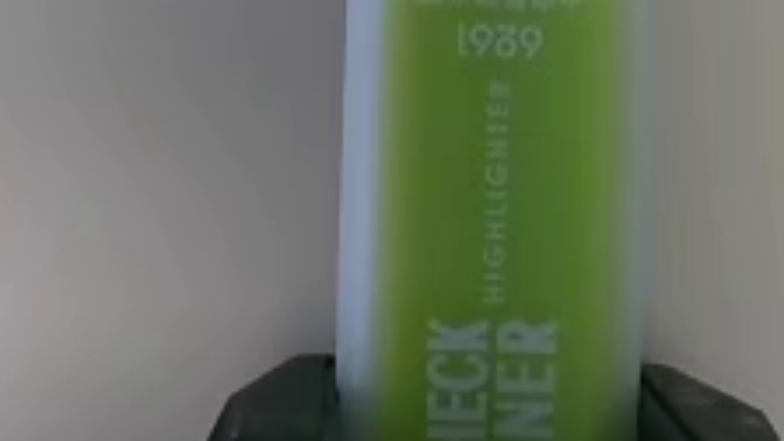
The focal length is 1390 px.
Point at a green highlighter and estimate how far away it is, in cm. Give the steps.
Location: (491, 222)
Endpoints: (340, 392), (634, 396)
Size in pixels = sqrt((634 - 340)^2 + (396 - 392)^2) = 294 px
Physical size: about 2.3 cm
Depth = focal length * physical size / size in pixels = 1390 * 2.3 / 294 = 10.9 cm
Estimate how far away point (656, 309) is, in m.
0.124
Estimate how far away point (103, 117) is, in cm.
12.4
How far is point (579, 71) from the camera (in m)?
0.107
